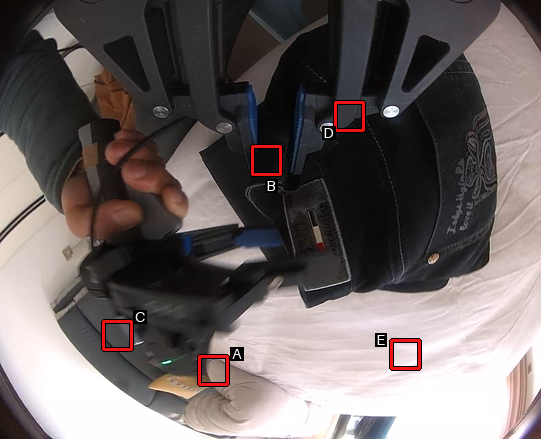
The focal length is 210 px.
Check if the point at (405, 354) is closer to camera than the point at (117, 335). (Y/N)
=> Y
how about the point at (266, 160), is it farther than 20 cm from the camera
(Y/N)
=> N
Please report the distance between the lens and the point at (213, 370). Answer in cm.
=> about 98.8 cm
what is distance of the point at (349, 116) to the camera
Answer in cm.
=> about 6.8 cm
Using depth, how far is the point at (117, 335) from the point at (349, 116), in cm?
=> about 197.3 cm
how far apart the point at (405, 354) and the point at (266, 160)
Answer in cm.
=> about 47.7 cm
